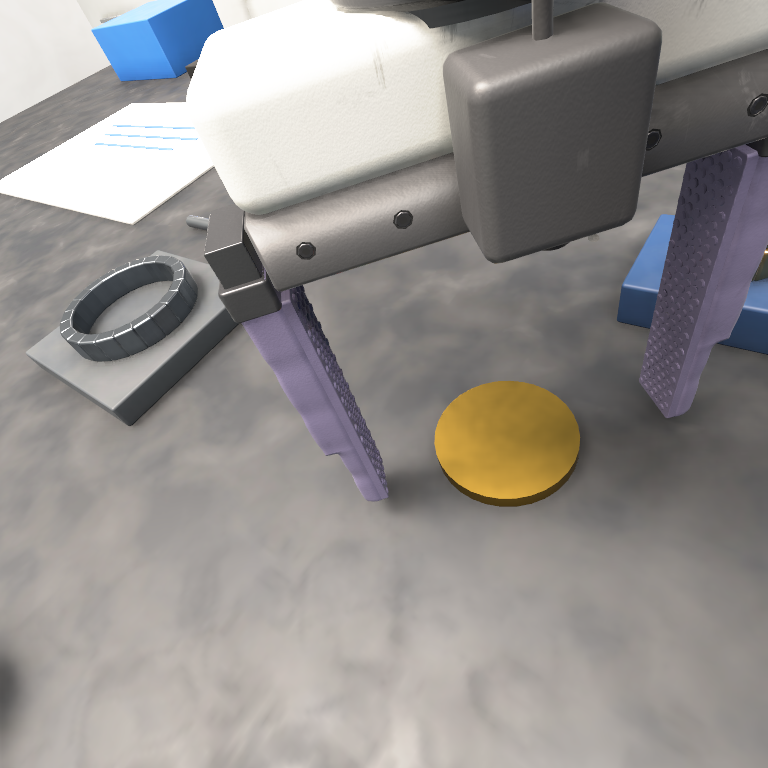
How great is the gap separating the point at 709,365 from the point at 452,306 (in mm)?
149

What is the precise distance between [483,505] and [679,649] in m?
0.09

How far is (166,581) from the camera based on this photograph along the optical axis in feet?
0.80

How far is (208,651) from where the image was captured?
21.6 centimetres

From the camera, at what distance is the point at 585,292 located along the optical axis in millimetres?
302

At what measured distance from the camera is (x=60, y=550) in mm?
273

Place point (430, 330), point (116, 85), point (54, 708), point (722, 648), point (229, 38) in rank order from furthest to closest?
point (116, 85) > point (430, 330) > point (54, 708) > point (722, 648) > point (229, 38)

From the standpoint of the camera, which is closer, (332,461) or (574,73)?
(574,73)

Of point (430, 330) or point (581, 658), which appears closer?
point (581, 658)

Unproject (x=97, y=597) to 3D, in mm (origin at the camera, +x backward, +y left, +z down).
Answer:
(-247, 146, 109)

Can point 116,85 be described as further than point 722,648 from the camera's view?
Yes

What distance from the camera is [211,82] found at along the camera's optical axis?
9.0 cm

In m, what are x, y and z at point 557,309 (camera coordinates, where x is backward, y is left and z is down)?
(-0.299, -0.107, -0.046)

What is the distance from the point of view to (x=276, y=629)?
0.21 metres

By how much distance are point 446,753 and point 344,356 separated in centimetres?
21.5

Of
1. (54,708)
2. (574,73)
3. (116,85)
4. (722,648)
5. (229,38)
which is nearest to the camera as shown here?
(574,73)

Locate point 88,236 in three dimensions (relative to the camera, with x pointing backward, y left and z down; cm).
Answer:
(-55.7, 33.9, -16.9)

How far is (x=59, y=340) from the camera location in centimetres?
38.3

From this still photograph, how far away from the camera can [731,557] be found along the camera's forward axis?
0.621 ft

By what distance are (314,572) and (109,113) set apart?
1039mm

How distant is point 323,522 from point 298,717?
81 millimetres

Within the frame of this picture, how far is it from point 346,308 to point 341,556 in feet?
0.60

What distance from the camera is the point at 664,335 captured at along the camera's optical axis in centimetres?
19.7
